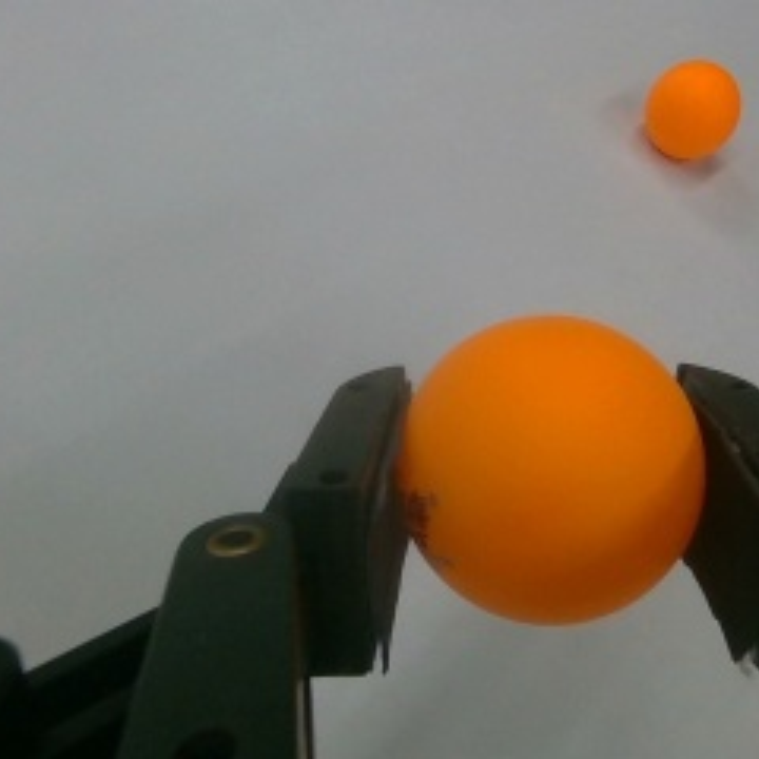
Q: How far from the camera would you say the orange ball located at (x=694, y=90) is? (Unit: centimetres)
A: 28.0
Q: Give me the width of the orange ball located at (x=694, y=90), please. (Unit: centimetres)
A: 3.7
